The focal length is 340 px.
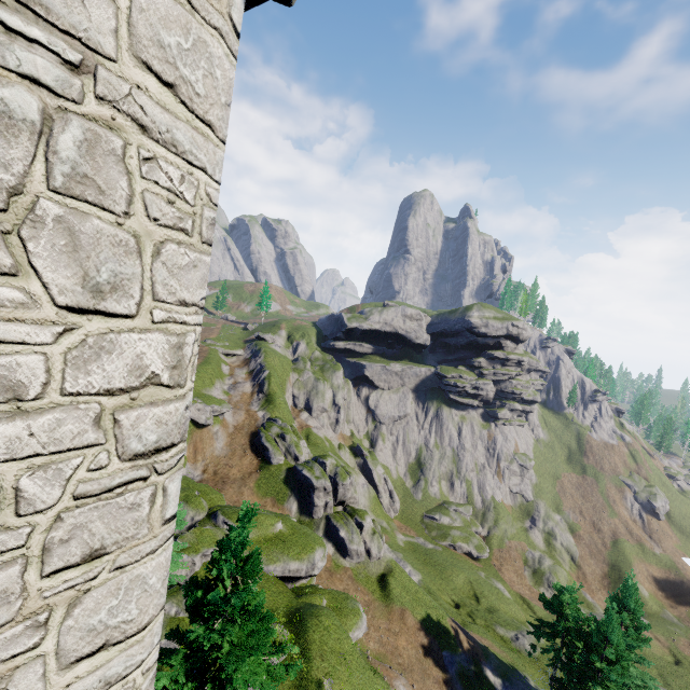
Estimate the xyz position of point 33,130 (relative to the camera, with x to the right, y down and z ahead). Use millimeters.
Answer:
(-1988, -1368, 2205)

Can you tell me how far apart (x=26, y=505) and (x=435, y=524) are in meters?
69.2

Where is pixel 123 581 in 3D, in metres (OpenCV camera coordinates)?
(-2.06, 2.20, 3.21)

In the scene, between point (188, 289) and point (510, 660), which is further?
point (510, 660)

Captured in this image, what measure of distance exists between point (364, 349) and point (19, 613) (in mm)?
76886

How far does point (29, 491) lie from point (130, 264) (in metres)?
1.82

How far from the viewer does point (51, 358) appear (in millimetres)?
2473

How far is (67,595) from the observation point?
282 cm

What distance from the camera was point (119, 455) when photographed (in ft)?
9.81

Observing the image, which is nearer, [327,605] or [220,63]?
[220,63]

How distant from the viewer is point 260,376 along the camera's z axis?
194 feet

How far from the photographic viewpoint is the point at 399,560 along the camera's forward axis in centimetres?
4744

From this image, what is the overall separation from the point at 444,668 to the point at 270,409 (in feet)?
116

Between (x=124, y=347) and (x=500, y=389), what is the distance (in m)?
84.6

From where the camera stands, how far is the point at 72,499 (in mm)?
2738

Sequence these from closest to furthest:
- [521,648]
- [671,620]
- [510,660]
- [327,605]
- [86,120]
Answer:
[86,120]
[327,605]
[510,660]
[521,648]
[671,620]

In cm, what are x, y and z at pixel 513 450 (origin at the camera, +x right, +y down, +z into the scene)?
(3637, 2266, 7438)

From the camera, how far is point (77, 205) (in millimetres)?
2457

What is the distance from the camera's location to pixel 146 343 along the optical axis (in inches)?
119

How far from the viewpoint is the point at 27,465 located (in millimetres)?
2455

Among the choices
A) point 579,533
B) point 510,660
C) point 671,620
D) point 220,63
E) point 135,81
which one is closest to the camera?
point 135,81

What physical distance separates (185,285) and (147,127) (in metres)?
1.28

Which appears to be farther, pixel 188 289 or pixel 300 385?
pixel 300 385
